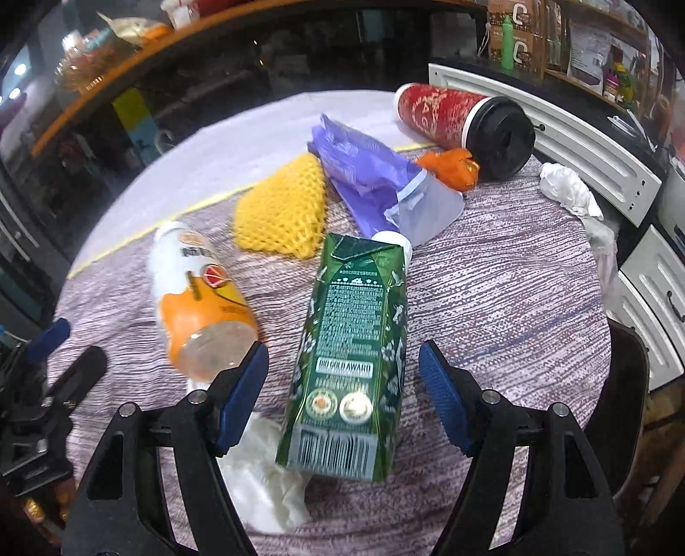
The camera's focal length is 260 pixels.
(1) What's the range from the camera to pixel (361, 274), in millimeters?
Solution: Its depth is about 124 mm.
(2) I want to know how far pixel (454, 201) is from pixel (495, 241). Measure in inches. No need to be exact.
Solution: Straight line: 2 in.
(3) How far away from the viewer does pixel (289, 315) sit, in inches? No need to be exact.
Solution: The camera is 7 in from pixel (289, 315).
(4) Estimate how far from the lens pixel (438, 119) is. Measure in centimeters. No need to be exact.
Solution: 22 cm, roughly.
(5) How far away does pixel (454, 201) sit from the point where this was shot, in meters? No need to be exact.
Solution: Around 0.19 m.
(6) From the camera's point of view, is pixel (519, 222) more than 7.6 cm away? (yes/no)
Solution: Yes
